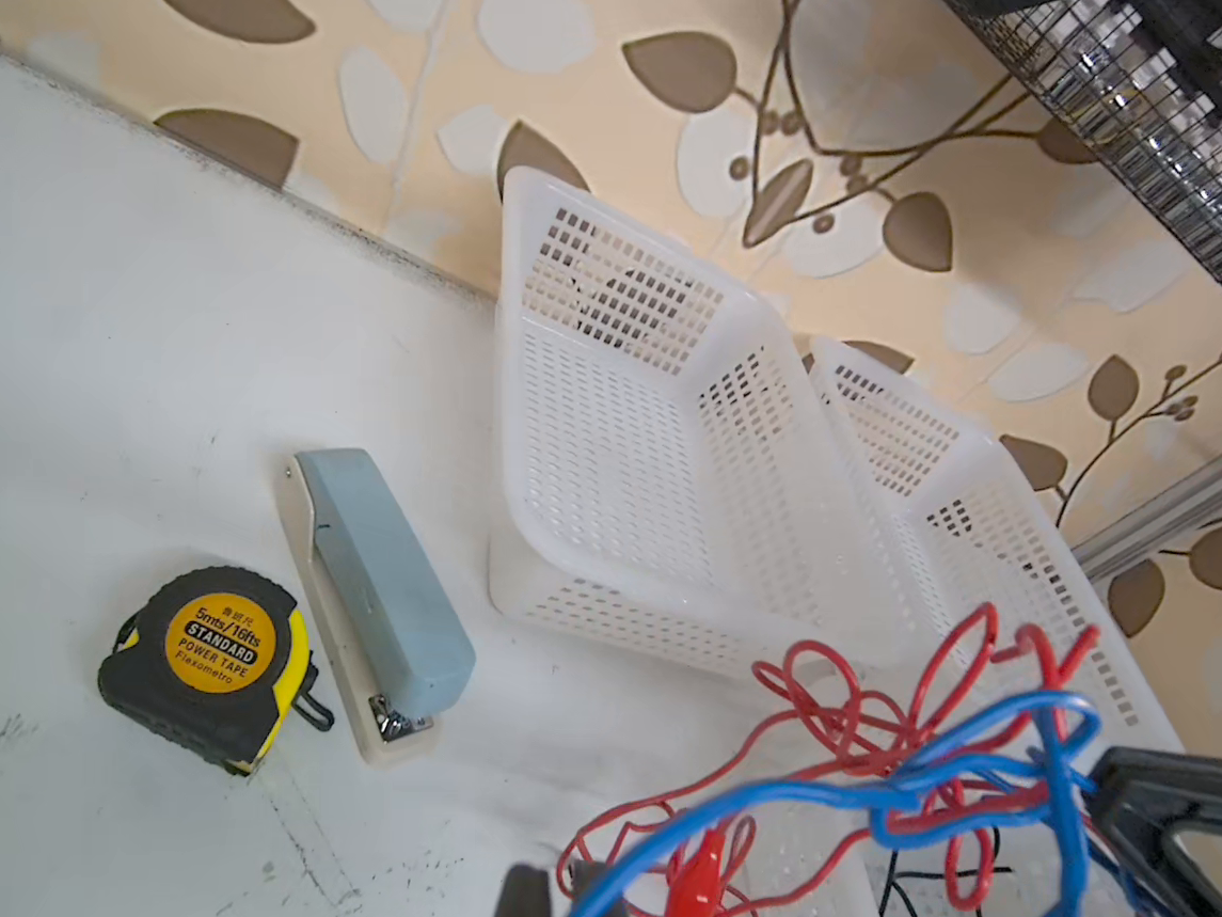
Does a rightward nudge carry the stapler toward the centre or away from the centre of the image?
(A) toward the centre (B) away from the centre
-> (A)
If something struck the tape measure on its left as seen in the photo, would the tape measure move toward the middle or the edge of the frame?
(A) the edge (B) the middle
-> (B)
